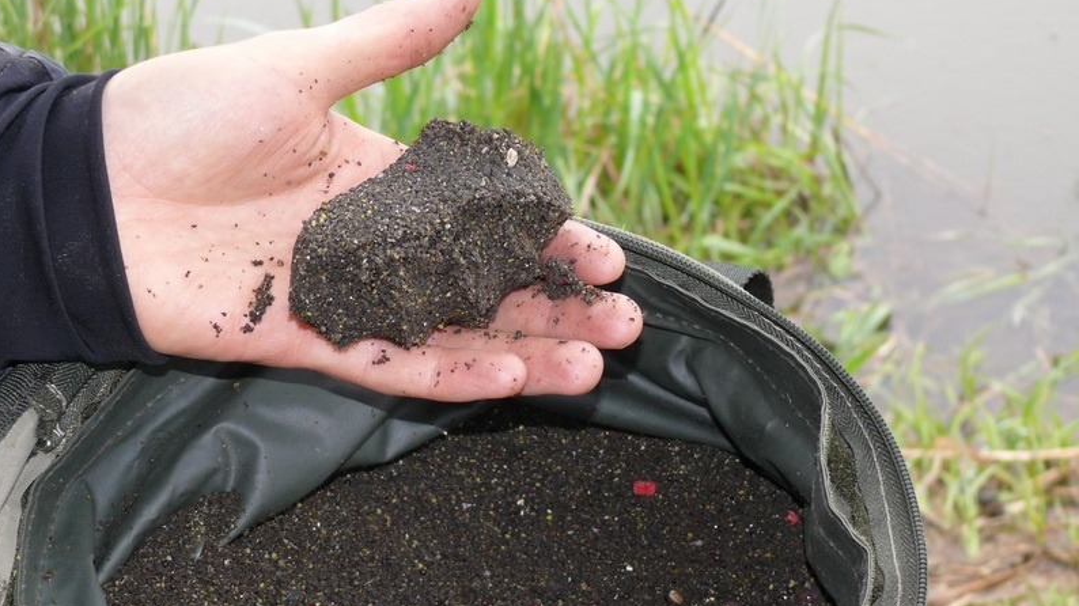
Please give distance of the jacket cuff located at column 89, row 228 from the spot at pixel column 37, row 200. I need it in cm. Answer: 2
Which sits in front relative to the camera, the spot at pixel column 738, row 488 or the spot at pixel column 874, row 526? Answer: spot at pixel column 874, row 526
Is the jacket cuff located at column 89, row 228 more remote from the camera than the spot at pixel column 309, row 590? (Y/N) Answer: N
Please tell me the depth of the spot at pixel column 37, row 200 as seen from the camera. I need it in cm. Answer: 64
How much distance lies between the spot at pixel column 309, row 590 and the spot at pixel column 874, row 526, point to point in cm? Answer: 24
